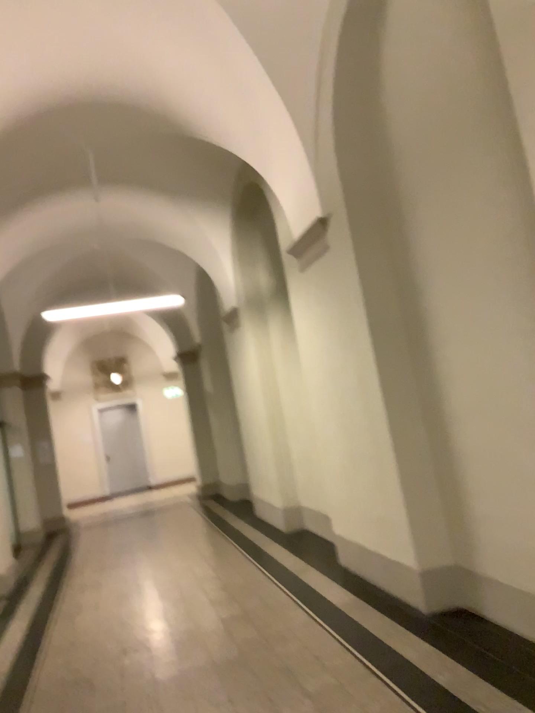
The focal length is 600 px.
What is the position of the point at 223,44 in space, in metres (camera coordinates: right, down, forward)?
(-0.33, -2.33, 4.57)

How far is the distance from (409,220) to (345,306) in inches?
36.8

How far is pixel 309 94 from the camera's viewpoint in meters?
4.59

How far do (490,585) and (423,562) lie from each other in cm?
47

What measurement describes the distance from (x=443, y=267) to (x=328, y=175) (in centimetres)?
139

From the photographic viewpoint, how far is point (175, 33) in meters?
4.50

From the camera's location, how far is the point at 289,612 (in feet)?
15.8

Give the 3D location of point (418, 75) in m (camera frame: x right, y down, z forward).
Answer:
(0.96, -1.74, 3.80)

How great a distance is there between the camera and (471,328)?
3.66 metres

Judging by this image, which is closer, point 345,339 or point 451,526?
point 451,526

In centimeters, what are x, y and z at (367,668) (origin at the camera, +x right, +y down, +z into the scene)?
(61, 191, 357)

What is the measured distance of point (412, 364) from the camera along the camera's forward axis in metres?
4.34

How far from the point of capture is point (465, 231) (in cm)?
357

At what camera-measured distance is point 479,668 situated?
132 inches

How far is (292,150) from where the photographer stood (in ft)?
16.2

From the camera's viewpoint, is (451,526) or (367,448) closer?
(451,526)

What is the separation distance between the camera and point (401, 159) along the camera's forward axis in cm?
419

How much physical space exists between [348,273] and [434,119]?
1353mm

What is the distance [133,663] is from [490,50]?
4556mm

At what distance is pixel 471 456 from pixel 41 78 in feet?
14.2
